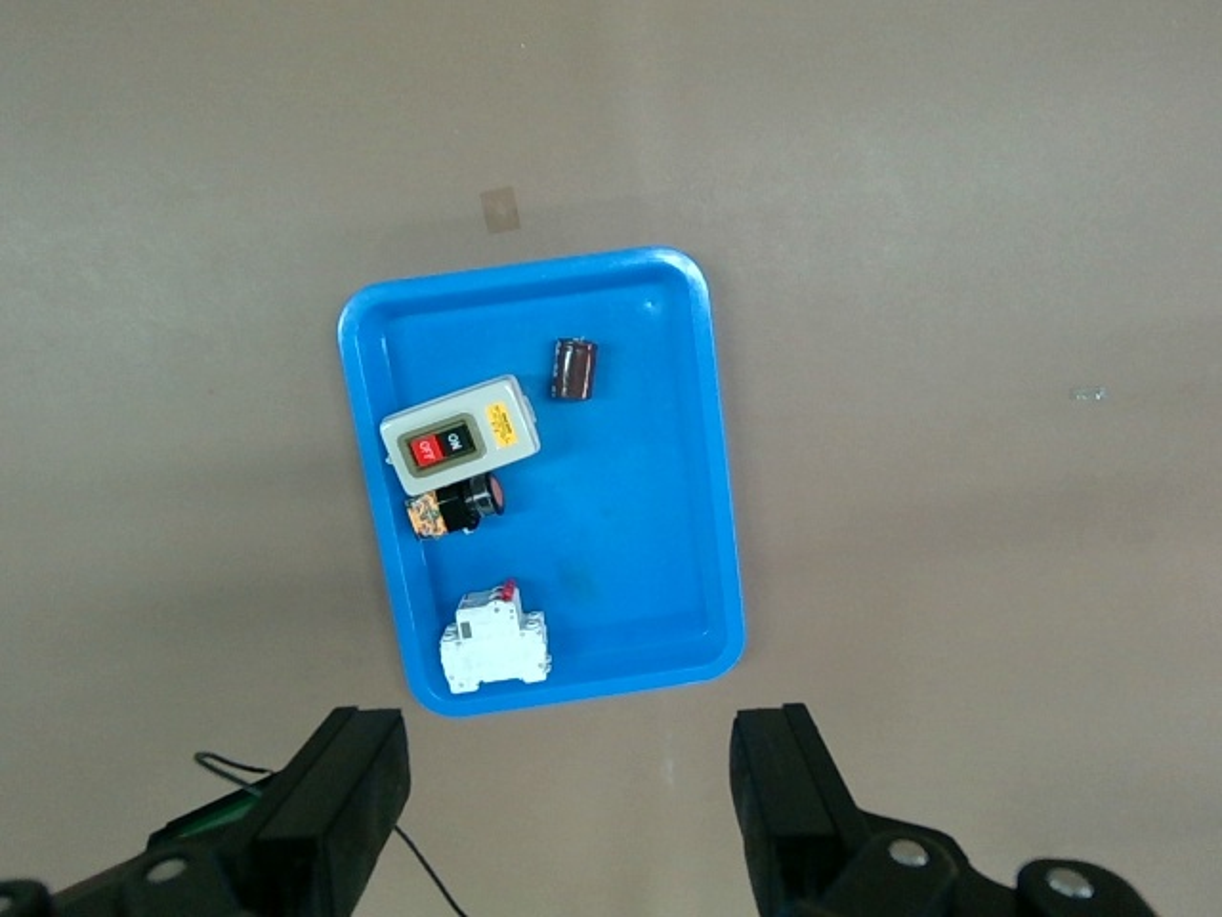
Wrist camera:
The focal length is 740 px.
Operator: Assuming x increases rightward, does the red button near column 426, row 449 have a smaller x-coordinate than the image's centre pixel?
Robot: Yes
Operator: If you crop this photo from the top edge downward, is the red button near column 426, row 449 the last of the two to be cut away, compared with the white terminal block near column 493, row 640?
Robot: No
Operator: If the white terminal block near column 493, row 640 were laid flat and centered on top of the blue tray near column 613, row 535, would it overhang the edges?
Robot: No
